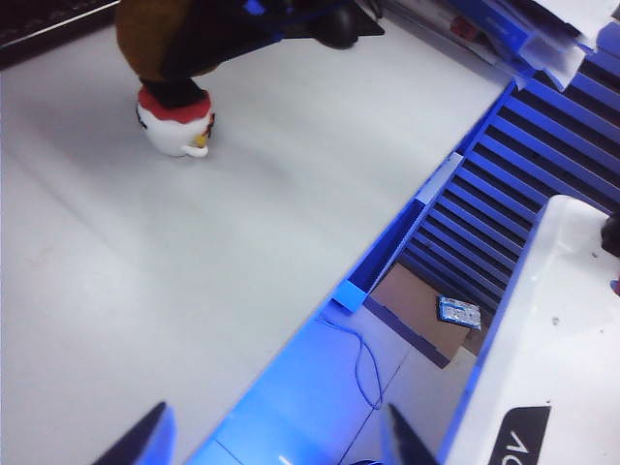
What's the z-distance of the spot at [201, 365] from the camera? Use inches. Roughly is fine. 10
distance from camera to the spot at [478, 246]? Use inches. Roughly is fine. 47
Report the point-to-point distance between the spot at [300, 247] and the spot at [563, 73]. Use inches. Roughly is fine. 20
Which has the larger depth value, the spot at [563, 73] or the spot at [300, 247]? spot at [563, 73]
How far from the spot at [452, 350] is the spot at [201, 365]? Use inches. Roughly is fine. 42
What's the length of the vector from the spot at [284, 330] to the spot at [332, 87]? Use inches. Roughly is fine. 12
